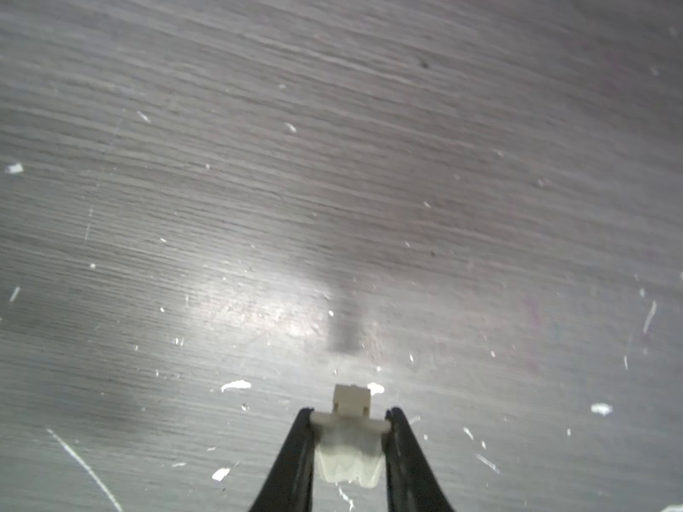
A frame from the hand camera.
Relative to the camera, the small beige battery cover at <348, 459> sits at a depth of 0.090 m.
The image puts the grey table at <490, 177> at a depth of 0.131 m.
The camera sees the surface at <666, 144> at a depth of 0.128 m.
